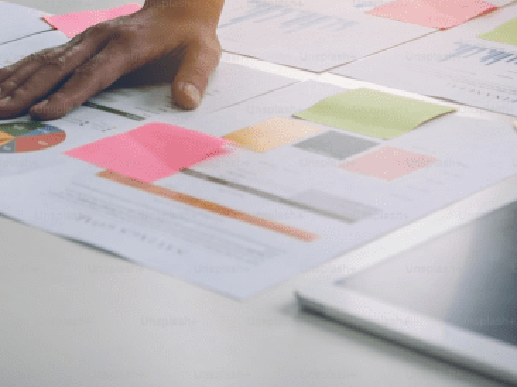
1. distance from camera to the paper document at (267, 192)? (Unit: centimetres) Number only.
95.5
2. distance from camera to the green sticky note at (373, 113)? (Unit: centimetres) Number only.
107.3
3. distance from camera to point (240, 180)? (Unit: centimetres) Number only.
97.0
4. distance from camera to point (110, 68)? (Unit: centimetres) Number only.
111.2
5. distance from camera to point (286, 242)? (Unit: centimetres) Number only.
90.6
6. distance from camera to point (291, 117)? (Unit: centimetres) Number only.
106.6
